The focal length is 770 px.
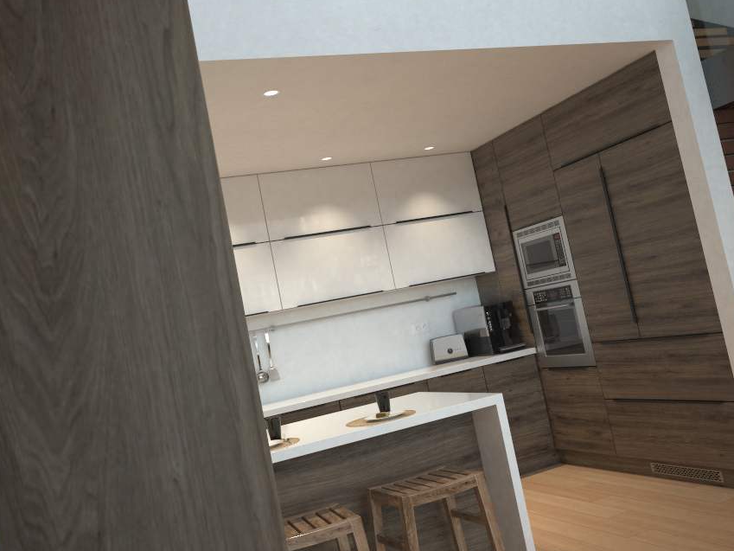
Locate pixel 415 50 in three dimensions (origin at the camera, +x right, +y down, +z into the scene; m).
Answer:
(0.22, -1.00, 3.40)

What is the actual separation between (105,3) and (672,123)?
13.3ft

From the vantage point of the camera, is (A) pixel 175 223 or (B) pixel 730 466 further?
(B) pixel 730 466

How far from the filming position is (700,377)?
423cm

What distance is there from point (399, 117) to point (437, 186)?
1.35 meters

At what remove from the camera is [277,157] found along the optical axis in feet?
16.0

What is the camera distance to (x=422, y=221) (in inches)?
223

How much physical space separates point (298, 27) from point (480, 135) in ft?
8.15

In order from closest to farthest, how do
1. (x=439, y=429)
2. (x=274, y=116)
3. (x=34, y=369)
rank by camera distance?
(x=34, y=369), (x=439, y=429), (x=274, y=116)

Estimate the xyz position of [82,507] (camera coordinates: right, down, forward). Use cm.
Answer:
(-19, 15, 51)

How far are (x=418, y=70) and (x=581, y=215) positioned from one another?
1.76 meters

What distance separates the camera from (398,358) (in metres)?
5.80

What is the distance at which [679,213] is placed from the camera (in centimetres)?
418

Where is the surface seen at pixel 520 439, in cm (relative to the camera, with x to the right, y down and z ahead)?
(107, 115, 544)

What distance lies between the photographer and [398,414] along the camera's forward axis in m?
3.21

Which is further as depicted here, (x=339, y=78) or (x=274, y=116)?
(x=274, y=116)

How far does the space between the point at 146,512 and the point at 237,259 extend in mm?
4628

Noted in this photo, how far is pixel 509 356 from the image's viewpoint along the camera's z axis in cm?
548

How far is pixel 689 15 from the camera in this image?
415 cm

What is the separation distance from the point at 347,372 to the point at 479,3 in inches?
116

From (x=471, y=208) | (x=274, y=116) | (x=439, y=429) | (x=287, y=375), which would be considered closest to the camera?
(x=439, y=429)

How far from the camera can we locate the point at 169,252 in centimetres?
55

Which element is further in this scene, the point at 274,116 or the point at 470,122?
the point at 470,122
